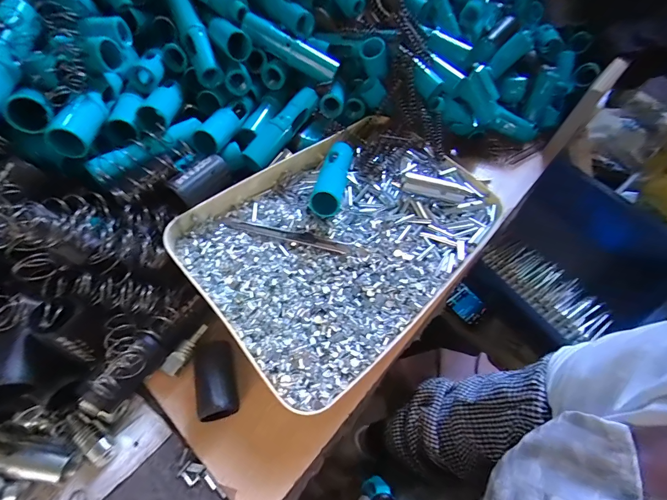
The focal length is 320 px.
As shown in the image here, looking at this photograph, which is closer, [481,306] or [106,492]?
[106,492]

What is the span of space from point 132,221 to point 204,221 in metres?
0.062

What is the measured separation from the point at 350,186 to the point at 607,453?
1.018 ft

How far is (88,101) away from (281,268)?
0.237m

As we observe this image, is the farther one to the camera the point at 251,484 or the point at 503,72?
the point at 503,72

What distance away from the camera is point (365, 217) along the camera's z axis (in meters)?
0.354

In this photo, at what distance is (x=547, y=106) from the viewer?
49.4 cm

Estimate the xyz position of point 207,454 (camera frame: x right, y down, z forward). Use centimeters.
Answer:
(-10.7, 17.3, 27.3)

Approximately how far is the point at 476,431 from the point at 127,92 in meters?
0.529

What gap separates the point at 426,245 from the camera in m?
0.346

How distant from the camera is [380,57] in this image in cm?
39.4

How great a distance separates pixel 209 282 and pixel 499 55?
479 millimetres

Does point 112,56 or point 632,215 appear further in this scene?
point 632,215

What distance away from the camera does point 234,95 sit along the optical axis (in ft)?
1.279

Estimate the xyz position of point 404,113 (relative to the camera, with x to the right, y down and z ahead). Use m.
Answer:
(0.091, -0.175, 0.414)

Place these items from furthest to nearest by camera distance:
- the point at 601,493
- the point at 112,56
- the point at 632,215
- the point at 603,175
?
the point at 603,175 → the point at 632,215 → the point at 112,56 → the point at 601,493

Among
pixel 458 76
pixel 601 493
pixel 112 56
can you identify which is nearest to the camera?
pixel 601 493

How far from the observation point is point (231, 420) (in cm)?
29.0

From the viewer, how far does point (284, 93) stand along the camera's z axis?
16.45 inches

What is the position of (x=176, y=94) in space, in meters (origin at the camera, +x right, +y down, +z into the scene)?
(-0.180, -0.178, 0.369)

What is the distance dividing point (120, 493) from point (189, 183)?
266 mm

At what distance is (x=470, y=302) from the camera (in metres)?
0.701

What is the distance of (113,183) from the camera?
307 mm
